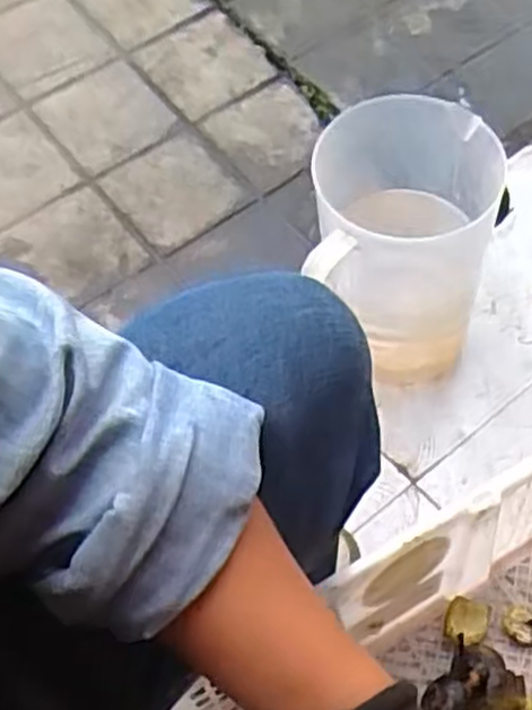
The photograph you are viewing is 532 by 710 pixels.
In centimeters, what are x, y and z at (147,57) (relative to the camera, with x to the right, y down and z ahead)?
(-15.3, -40.0, 124.0)

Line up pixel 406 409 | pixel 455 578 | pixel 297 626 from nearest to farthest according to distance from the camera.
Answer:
pixel 297 626 < pixel 455 578 < pixel 406 409

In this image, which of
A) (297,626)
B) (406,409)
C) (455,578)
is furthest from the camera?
(406,409)

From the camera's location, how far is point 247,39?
4.173 ft

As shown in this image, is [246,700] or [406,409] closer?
[246,700]

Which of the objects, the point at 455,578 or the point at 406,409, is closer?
the point at 455,578

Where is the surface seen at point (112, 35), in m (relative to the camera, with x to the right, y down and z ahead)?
(-0.202, -0.433, 1.263)

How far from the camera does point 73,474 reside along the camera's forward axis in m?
0.35

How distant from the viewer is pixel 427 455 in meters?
0.84

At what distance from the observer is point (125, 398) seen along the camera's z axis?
359 millimetres

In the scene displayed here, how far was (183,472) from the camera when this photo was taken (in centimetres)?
34.0

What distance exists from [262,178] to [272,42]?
0.24 m

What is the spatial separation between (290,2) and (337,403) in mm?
1040

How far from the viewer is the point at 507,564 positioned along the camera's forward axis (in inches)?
30.38

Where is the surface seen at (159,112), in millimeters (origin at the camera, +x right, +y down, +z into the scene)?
(-133, -316, 1196)

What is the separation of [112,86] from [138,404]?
3.092 feet

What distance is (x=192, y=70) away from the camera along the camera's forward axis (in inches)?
47.78

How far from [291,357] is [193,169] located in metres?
0.78

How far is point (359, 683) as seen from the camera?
0.36 m

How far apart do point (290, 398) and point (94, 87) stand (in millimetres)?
915

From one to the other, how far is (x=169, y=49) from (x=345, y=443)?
0.95 m

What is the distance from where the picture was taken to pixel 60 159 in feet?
3.76
